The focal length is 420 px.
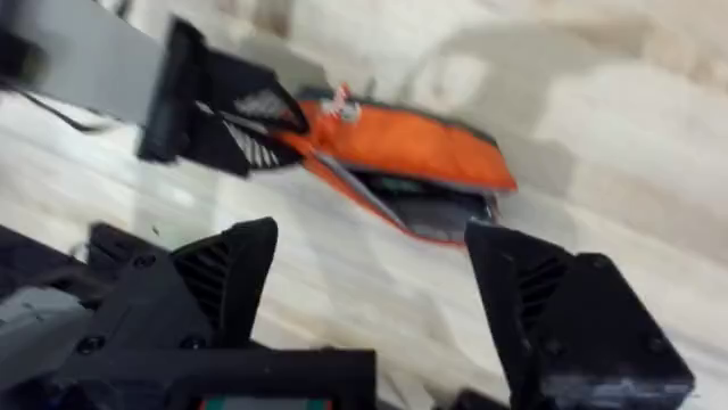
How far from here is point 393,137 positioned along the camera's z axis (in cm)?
35.3

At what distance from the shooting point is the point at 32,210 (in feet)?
1.792

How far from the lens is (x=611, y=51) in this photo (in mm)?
363

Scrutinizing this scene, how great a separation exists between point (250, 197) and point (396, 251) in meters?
0.177

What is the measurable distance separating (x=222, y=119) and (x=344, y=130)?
0.101 metres

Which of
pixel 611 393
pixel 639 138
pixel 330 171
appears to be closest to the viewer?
pixel 611 393

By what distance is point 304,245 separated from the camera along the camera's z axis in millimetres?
482

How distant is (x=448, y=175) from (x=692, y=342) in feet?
1.072

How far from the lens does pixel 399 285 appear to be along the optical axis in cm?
47.3

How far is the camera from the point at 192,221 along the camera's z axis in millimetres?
502

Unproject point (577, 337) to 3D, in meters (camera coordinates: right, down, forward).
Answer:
(0.056, 0.037, 0.112)

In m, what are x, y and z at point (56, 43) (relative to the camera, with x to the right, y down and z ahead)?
(-0.159, -0.079, 0.211)

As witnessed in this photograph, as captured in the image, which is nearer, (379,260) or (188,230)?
(379,260)

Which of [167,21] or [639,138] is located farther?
[167,21]

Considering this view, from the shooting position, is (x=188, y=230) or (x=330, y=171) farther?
(x=188, y=230)

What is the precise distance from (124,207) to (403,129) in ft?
1.230

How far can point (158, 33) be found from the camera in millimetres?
439

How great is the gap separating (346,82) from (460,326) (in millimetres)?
295

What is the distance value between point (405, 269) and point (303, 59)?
24.8 centimetres

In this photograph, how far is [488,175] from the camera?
1.106 ft

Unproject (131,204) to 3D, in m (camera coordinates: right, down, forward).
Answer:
(-0.293, 0.006, 0.513)

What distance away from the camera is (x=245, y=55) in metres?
0.428

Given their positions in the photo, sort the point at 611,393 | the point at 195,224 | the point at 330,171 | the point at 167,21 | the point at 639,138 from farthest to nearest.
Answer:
the point at 195,224 → the point at 167,21 → the point at 639,138 → the point at 330,171 → the point at 611,393
